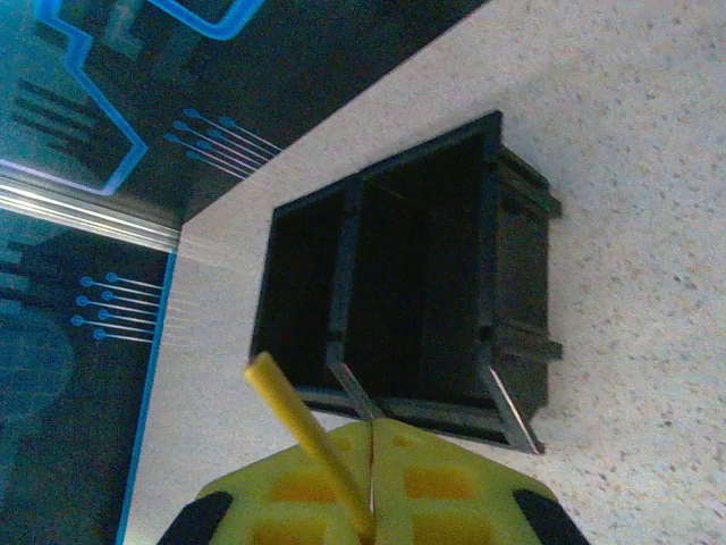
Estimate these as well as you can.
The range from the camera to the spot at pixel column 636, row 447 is 0.222m.
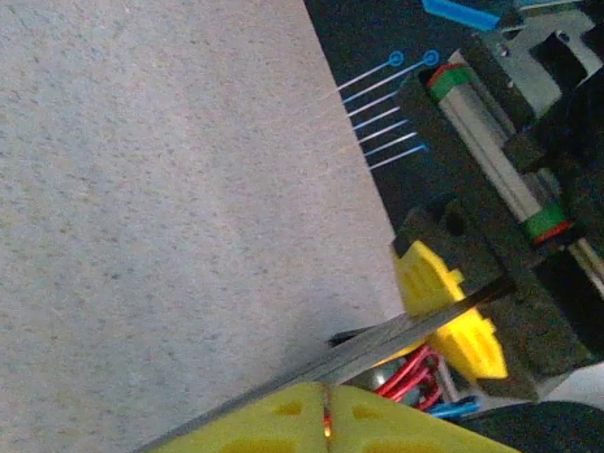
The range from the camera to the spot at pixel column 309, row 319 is 0.461m.
